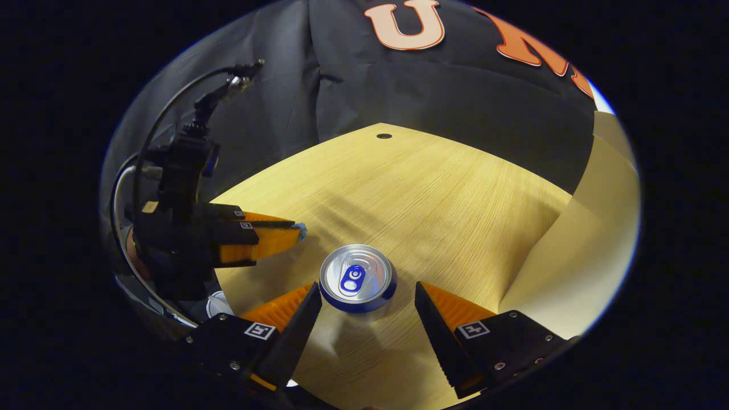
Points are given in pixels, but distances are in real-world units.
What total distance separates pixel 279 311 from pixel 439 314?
0.106 metres

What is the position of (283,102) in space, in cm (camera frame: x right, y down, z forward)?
(-33.0, -48.9, 55.5)

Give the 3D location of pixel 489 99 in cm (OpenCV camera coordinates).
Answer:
(29.5, -29.9, 27.8)

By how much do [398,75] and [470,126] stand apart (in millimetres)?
288

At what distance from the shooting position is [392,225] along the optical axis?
29.1 cm

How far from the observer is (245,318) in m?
0.079

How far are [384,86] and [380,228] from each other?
52.7 cm

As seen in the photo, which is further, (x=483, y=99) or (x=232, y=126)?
(x=232, y=126)

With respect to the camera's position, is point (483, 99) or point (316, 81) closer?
point (483, 99)

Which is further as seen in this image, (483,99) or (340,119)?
(340,119)

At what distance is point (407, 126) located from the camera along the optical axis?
1.855 ft

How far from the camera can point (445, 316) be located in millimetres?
89

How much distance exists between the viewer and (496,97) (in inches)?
10.09

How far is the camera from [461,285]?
0.203 meters

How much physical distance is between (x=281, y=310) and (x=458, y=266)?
0.746 feet

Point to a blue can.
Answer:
(358, 279)

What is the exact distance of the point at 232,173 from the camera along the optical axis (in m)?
0.712

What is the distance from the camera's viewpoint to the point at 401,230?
28.2 centimetres
